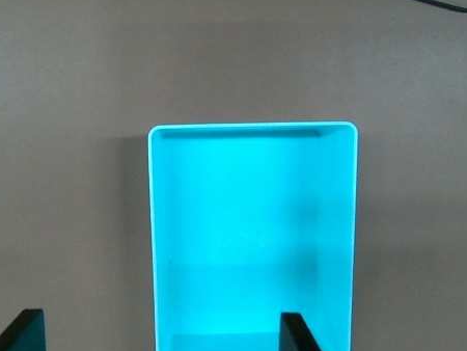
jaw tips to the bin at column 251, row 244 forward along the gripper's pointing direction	39cm
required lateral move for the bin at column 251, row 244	right
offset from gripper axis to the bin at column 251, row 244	right by 10cm and down by 9cm
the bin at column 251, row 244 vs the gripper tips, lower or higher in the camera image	higher
